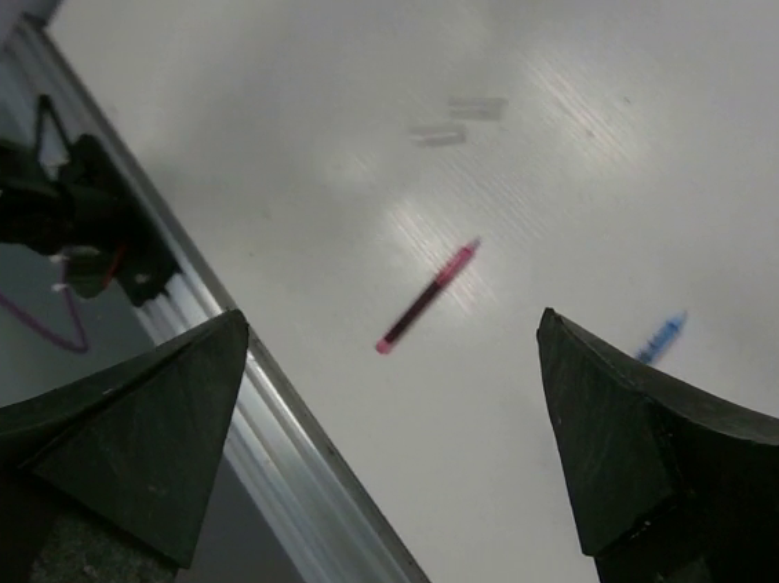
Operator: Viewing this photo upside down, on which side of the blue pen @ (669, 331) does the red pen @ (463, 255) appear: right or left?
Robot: Right
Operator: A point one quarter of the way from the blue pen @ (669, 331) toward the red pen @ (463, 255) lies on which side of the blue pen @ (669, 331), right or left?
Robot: Left
